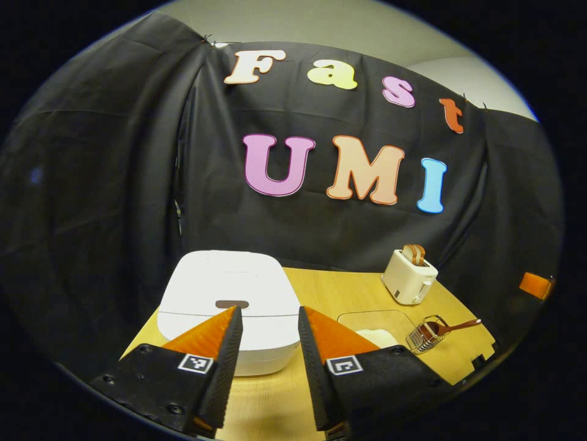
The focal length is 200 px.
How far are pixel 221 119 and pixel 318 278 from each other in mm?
855

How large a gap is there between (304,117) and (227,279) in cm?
73.0

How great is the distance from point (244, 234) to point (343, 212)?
44.2cm

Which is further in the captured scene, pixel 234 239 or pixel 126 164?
pixel 234 239

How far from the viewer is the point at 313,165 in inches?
29.55

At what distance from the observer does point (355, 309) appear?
537 millimetres

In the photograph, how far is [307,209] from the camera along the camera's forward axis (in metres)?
0.809

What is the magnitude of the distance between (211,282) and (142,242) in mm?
537

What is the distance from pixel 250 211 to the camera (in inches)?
32.01

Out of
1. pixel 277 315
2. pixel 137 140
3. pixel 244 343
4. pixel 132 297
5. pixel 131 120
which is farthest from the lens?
pixel 132 297

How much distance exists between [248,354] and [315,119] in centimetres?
84.7

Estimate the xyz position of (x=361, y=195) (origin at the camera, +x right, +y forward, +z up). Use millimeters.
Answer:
(287, 776, 117)

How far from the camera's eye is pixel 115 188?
420 mm

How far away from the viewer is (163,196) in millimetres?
647

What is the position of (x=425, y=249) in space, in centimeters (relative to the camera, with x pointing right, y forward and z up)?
(64.2, 77.3, -15.2)

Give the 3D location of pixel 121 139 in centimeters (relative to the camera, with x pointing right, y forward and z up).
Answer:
(-53.7, 38.4, 30.2)

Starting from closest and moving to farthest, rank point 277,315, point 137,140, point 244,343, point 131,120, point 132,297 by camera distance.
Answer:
1. point 244,343
2. point 277,315
3. point 131,120
4. point 137,140
5. point 132,297

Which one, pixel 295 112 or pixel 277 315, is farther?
pixel 295 112

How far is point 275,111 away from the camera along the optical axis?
0.706m

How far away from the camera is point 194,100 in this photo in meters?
0.614

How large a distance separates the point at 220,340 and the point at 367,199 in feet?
2.640

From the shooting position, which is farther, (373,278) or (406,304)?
(373,278)

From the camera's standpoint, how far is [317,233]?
32.99 inches
